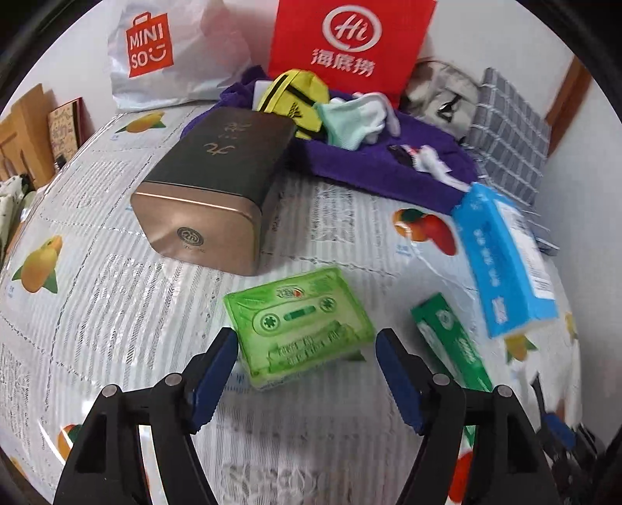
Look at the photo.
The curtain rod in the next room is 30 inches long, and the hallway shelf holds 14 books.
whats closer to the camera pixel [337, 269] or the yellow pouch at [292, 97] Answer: Pixel [337, 269]
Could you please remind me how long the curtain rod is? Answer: The curtain rod is 30 inches long.
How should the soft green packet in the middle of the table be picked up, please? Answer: Please grip it gently by its sides so that the soft wrapping isn't crushed or torn.
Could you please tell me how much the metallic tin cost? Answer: Sorry, the photo can't show its price.
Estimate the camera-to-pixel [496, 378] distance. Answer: Around 5.9 in
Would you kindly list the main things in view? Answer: Tin, green packet, green box, blue carton, bags, purple container, cloths, patterned tablecloth.
